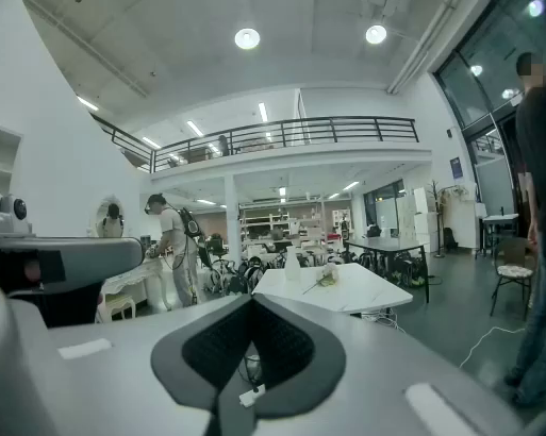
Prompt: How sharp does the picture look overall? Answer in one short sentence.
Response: The picture looks rather soft, with little fine detail in the background.

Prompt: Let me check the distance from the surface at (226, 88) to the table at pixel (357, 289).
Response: The Euclidean distance from the surface at (226, 88) to the table at pixel (357, 289) measures 5.20 m.

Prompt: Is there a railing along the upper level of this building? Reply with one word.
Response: Yes

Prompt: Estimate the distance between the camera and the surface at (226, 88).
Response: The range from the camera to the surface at (226, 88) is 3.63 m.

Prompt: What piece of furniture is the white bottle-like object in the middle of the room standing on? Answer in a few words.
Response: A white table

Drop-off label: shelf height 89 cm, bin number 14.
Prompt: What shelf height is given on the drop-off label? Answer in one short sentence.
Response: The shelf height on the label is 89 cm.

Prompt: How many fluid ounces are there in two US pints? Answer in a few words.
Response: 32 US fluid ounces

